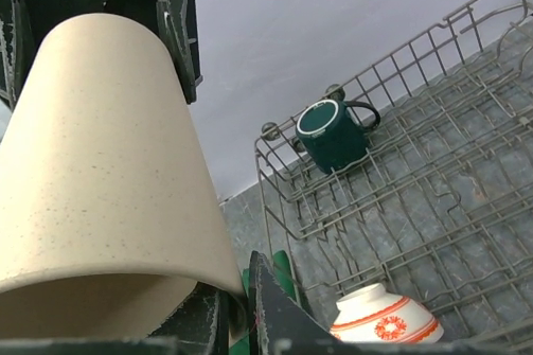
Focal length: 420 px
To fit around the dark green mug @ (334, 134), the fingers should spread 10.8 centimetres.
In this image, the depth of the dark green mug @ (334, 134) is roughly 59.9 centimetres.
